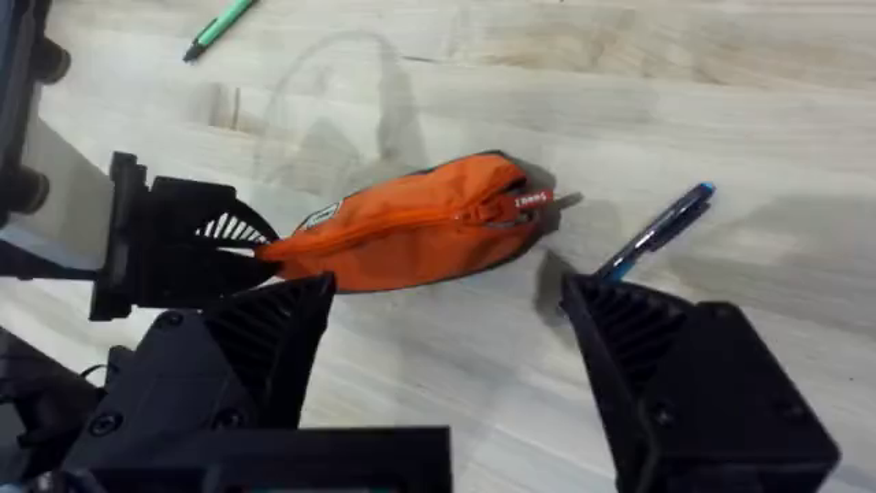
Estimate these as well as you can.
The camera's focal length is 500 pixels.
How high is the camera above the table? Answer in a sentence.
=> It's 374 millimeters up.
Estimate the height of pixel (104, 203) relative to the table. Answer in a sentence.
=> Its height is 198 millimeters.
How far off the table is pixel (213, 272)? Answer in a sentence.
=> It's 135 millimeters up.
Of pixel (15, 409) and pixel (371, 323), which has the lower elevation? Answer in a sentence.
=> It's pixel (371, 323).
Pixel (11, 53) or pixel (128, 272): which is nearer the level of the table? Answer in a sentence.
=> Pixel (128, 272) is lower.
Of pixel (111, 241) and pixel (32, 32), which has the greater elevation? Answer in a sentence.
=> It's pixel (32, 32).
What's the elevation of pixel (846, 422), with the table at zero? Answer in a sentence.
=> Its height is 0 millimeters.
